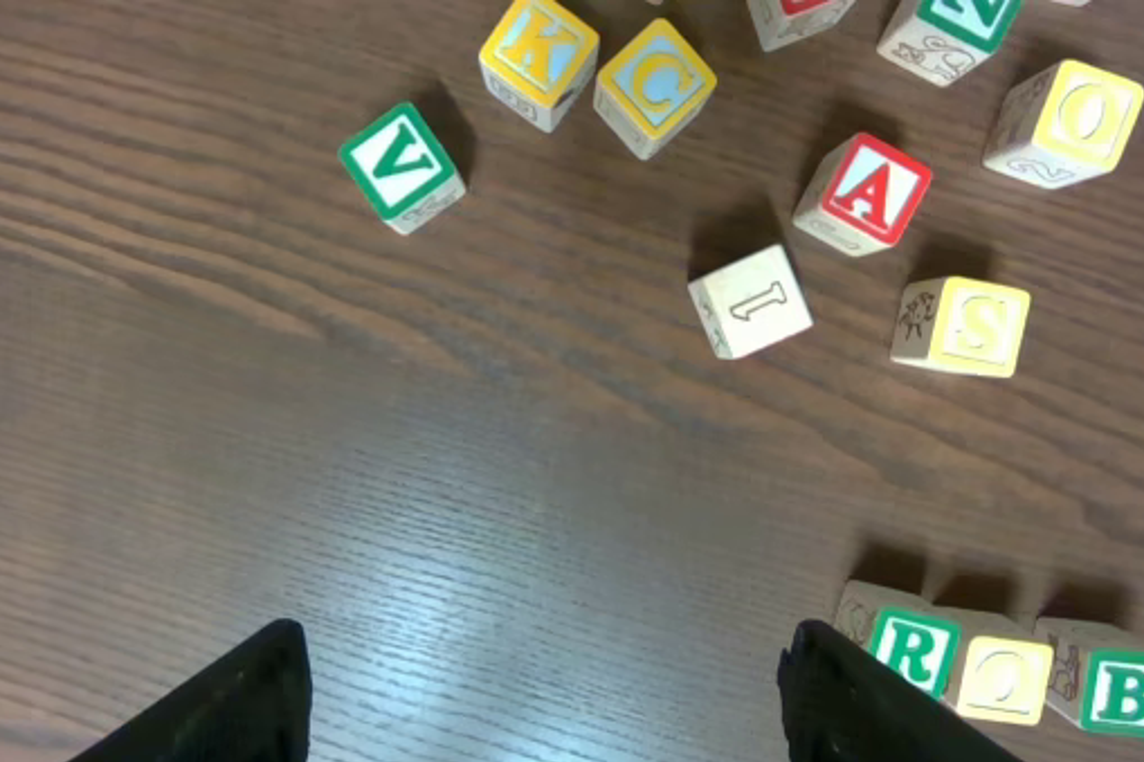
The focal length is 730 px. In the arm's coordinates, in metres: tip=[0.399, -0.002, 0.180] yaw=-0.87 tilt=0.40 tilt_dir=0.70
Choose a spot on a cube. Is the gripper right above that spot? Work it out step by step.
Cube: at (657, 79)
Going straight down, the gripper lands at: (537, 467)
Gap right in the image ≈ 0.038 m
Gap up in the image ≈ 0.134 m
Image right, in the arm's axes = (cos(yaw), sin(yaw)) = (cos(-0.87), sin(-0.87)) = (0.645, -0.764)
Image up, in the arm's axes = (-sin(yaw), cos(yaw)) = (0.764, 0.645)
Move = gap right × image right + gap up × image up = 0.038 × (0.645, -0.764) + 0.134 × (0.764, 0.645) = (0.127, 0.057) m
New position = tip + move = (0.399, -0.002) + (0.127, 0.057) = (0.526, 0.055) m
Length of the move = √(0.127² + 0.057²) = 0.139 m
Lined up (within 0.02 m)? 0.139 ≥ 0.02, so no
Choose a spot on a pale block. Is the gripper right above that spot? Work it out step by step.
Pale block: at (747, 295)
Going straight down, the gripper lands at: (537, 467)
Gap right in the image ≈ 0.071 m
Gap up in the image ≈ 0.063 m
Image right, in the arm's axes = (cos(yaw), sin(yaw)) = (cos(-0.87), sin(-0.87)) = (0.645, -0.764)
Image up, in the arm's axes = (-sin(yaw), cos(yaw)) = (0.764, 0.645)
Move = gap right × image right + gap up × image up = 0.071 × (0.645, -0.764) + 0.063 × (0.764, 0.645) = (0.094, -0.014) m
New position = tip + move = (0.399, -0.002) + (0.094, -0.014) = (0.493, -0.016) m
Length of the move = √(0.094² + (-0.014)²) = 0.095 m
Lined up (within 0.02 m)? 0.095 ≥ 0.02, so no
